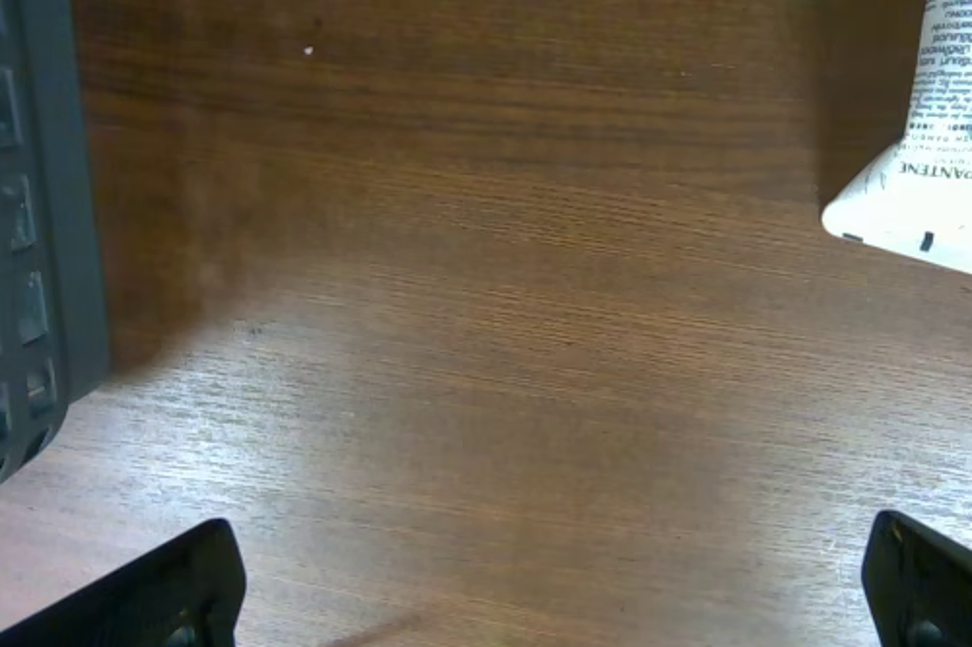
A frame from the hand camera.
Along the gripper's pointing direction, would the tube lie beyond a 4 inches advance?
yes
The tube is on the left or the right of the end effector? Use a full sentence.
With respect to the fingers, the tube is located on the right.
